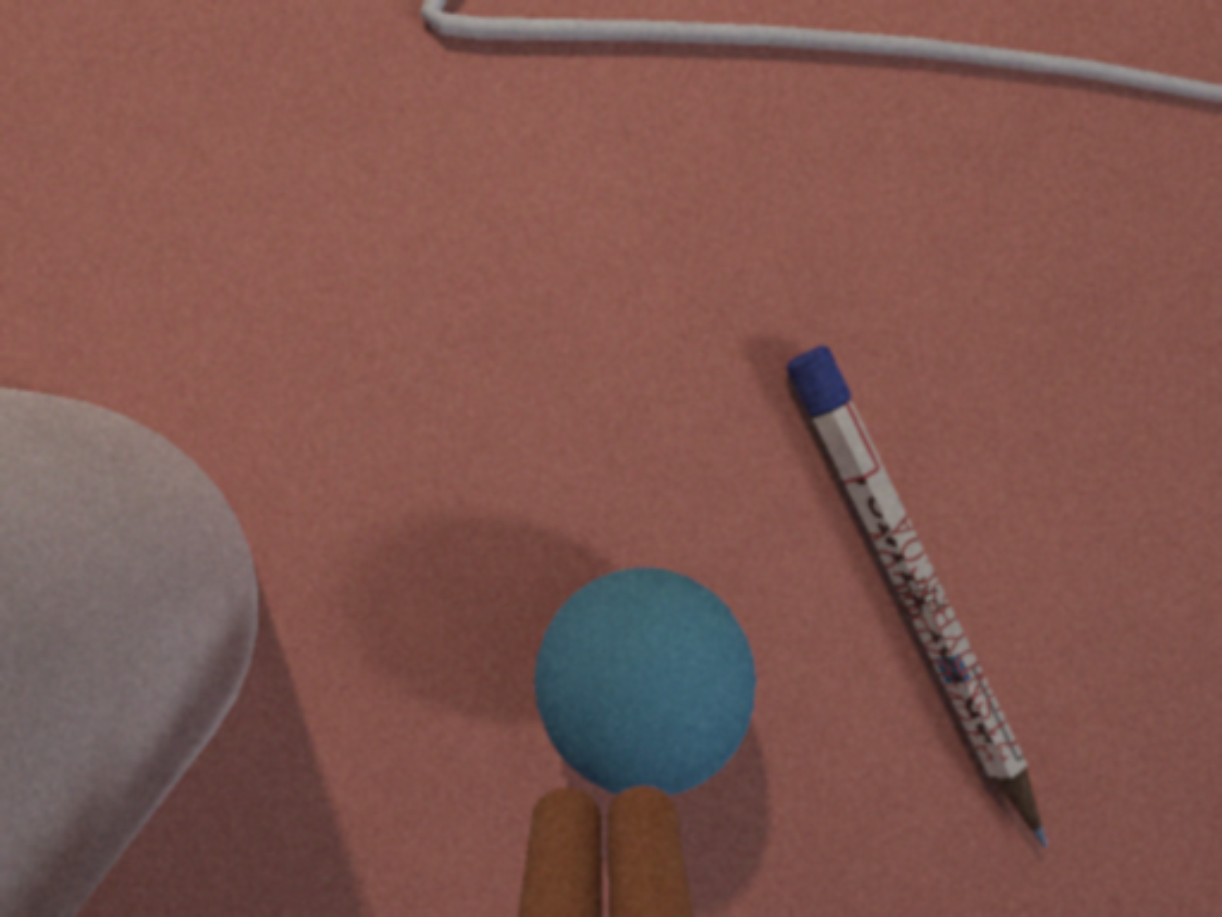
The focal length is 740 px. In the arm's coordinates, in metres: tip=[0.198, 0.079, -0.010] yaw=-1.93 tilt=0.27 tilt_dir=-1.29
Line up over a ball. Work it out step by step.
Ball: at (645, 681)
Where the gripper would land: (570, 757)
Offset right in the image ≈ 0.011 m
Offset up in the image ≈ 0.016 m
Image right, in the arm's axes = (cos(yaw), sin(yaw)) = (cos(-1.93), sin(-1.93)) = (-0.352, -0.936)
Image up, in the arm's axes = (-sin(yaw), cos(yaw)) = (0.936, -0.352)
Move = offset right * image right + offset up * image up = 0.011 * (-0.352, -0.936) + 0.016 * (0.936, -0.352) = (0.011, -0.016) m
Goal = tip + move = (0.198, 0.079) + (0.011, -0.016) = (0.209, 0.063) m
Distance to move = sqrt(0.011^2 + (-0.016)^2) = 0.019 m
Already lined up (within 0.02 m)? 0.019 < 0.02, so yes
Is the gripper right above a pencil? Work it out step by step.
Pencil: at (912, 576)
Where the gripper would land: (570, 757)
Offset right in the image ≈ 0.085 m
Offset up in the image ≈ 0.024 m
Image right, in the arm's axes = (cos(yaw), sin(yaw)) = (cos(-1.93), sin(-1.93)) = (-0.352, -0.936)
Image up, in the arm's axes = (-sin(yaw), cos(yaw)) = (0.936, -0.352)
Move = offset right * image right + offset up * image up = 0.085 * (-0.352, -0.936) + 0.024 * (0.936, -0.352) = (-0.007, -0.088) m
Goal = tip + move = (0.198, 0.079) + (-0.007, -0.088) = (0.191, -0.009) m
Distance to move = sqrt((-0.007)^2 + (-0.088)^2) = 0.088 m
Lined up (within 0.02 m)? 0.088 >= 0.02, so no
